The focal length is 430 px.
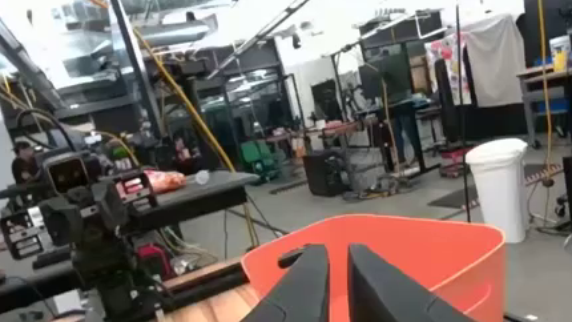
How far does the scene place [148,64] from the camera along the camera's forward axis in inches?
48.66

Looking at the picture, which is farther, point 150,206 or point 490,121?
point 490,121

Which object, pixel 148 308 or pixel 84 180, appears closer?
pixel 84 180

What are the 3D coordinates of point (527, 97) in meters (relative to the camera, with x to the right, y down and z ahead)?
(1.984, -0.518, 3.494)

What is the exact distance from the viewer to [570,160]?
2.058 m

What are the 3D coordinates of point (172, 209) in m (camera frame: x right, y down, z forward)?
(-0.278, 0.120, 1.063)

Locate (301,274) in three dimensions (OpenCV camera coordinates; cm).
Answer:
(0.3, 2.3, 8.5)

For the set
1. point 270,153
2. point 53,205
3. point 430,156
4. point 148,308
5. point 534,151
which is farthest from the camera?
point 270,153

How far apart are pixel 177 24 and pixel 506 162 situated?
4046mm

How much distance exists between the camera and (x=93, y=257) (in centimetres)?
67.4

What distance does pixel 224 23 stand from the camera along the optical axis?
5342mm

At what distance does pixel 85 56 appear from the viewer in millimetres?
5066

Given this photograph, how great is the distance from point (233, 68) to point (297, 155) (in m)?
1.338

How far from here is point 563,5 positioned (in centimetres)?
229.3

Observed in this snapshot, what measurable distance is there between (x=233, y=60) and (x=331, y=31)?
4.153 ft

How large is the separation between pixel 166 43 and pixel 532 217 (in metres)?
4.234

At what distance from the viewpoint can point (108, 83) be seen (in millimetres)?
5140

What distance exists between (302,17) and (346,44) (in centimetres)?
63.3

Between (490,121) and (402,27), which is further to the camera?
(402,27)

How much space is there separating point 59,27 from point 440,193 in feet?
14.029

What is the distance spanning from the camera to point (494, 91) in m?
3.728

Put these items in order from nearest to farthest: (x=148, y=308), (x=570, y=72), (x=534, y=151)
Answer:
1. (x=148, y=308)
2. (x=570, y=72)
3. (x=534, y=151)

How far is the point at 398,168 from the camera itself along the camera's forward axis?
4444 mm
